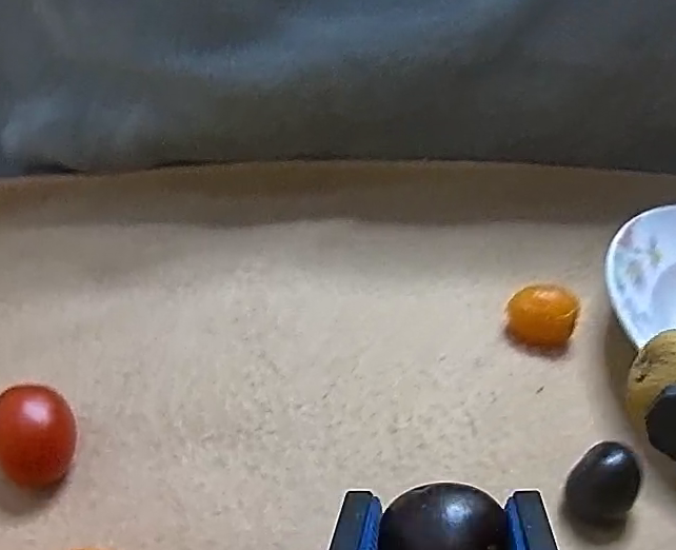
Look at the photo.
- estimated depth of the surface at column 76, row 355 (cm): 23
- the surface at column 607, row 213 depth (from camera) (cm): 31
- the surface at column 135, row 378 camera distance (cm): 23
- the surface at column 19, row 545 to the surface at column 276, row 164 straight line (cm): 20
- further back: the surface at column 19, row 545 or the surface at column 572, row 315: surface at column 572, row 315
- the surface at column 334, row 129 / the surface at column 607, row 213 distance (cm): 15
